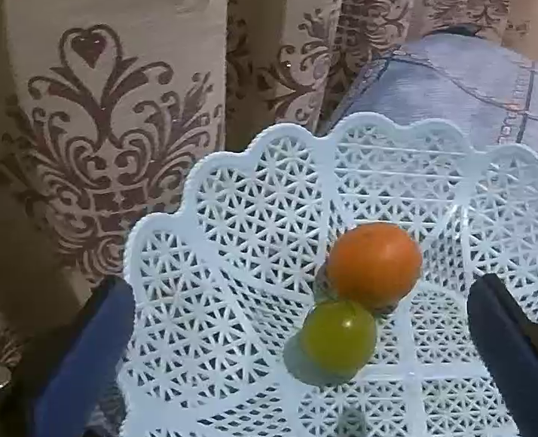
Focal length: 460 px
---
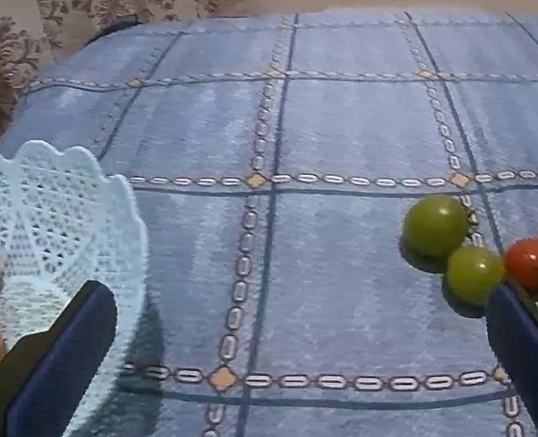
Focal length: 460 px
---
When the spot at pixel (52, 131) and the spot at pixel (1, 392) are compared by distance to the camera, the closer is the spot at pixel (1, 392).
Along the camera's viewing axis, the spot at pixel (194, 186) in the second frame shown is 0.29 meters out.
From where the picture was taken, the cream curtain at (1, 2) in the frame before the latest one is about 0.12 meters away.
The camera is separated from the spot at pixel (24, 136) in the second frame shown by 0.34 meters.
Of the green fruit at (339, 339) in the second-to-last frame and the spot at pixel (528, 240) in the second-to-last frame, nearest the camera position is the green fruit at (339, 339) in the second-to-last frame.
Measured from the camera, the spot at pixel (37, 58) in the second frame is 0.41 meters away.
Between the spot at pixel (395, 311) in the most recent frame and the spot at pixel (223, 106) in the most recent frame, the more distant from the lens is the spot at pixel (223, 106) in the most recent frame.
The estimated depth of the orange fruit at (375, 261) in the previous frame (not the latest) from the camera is 0.18 meters.
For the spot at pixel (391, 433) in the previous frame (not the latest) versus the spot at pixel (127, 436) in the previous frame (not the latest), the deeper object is the spot at pixel (391, 433) in the previous frame (not the latest).
